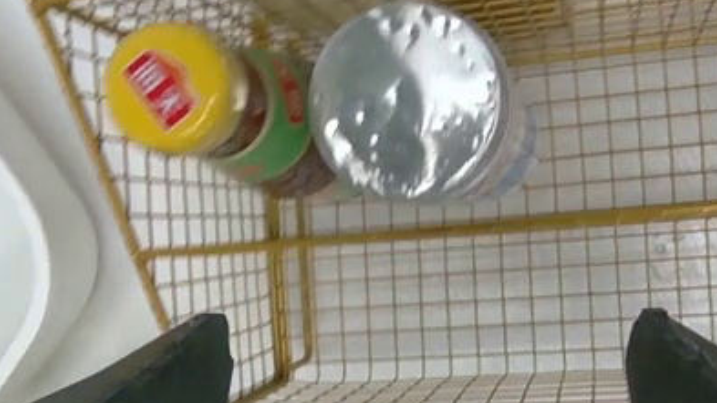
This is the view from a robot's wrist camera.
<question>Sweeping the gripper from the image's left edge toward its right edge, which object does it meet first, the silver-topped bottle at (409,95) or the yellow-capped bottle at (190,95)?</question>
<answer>the yellow-capped bottle</answer>
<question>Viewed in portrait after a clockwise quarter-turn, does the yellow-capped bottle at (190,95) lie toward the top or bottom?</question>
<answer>top</answer>
